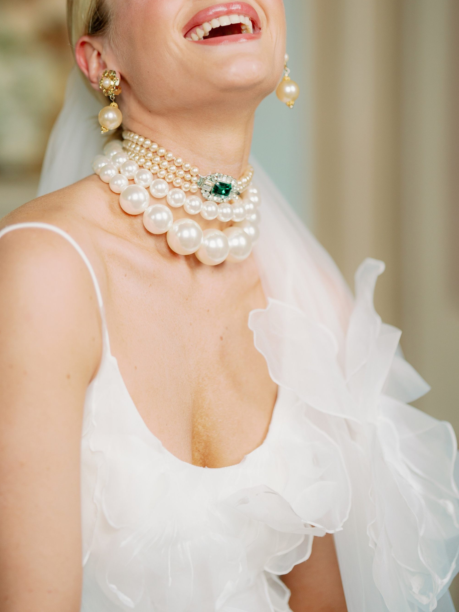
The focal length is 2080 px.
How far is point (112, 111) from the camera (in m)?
1.605
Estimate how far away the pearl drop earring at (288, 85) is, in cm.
165.0
